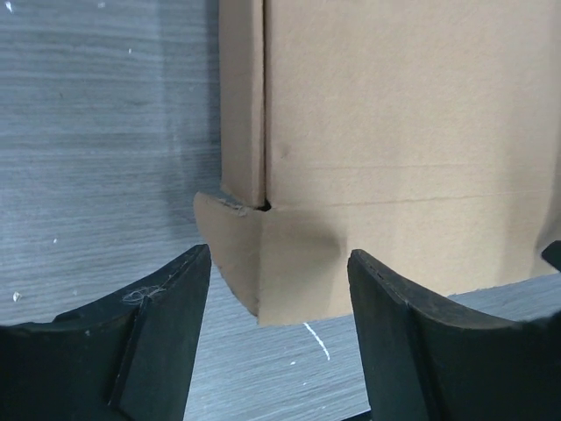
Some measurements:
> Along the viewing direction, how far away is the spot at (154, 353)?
8.7 cm
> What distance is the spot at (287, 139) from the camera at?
13.3 cm
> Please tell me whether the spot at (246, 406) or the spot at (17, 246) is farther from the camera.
the spot at (246, 406)
